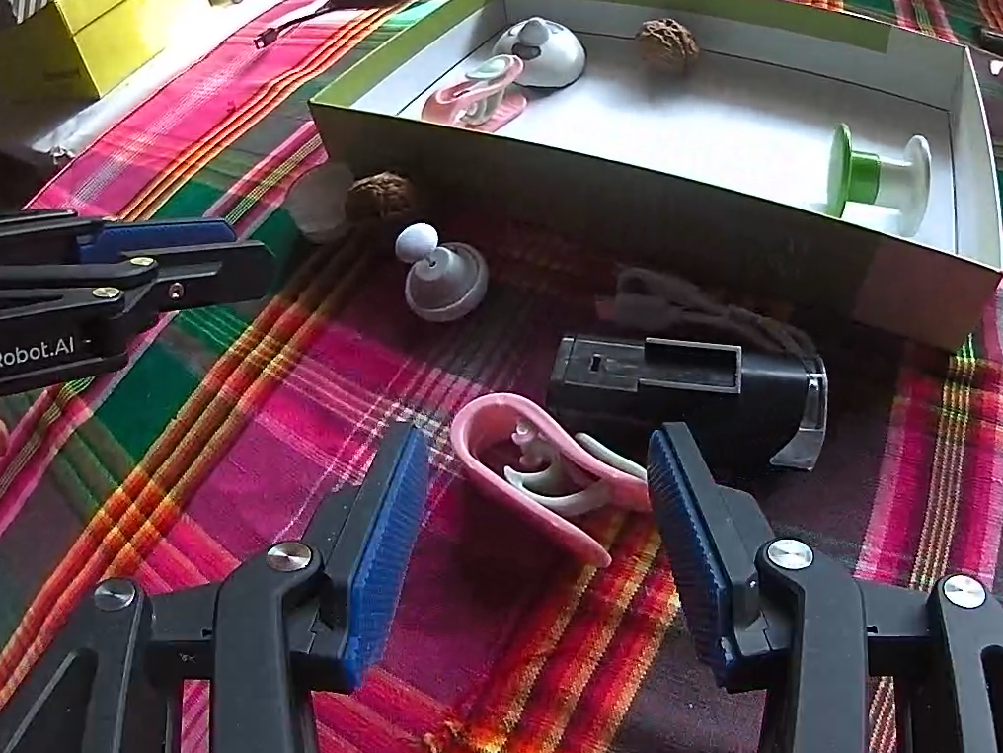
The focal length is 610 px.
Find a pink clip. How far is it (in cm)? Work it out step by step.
Location: (582, 477)
Endpoints: (460, 409), (602, 506)
Size in pixels = √((602 − 460)² + (506 − 409)²) = 172 px
Real size ≈ 3.9 cm
Depth = focal length × real size / size in pixels = 610 × 3.9 / 172 = 13.8 cm
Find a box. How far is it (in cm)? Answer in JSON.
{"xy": [709, 206], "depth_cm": 15.8}
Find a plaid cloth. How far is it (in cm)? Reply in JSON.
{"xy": [154, 481], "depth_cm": 15.4}
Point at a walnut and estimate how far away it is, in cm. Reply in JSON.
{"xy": [670, 49], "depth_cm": 24.1}
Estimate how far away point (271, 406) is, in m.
0.169
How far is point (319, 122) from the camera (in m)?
0.220
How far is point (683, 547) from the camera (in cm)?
8.8
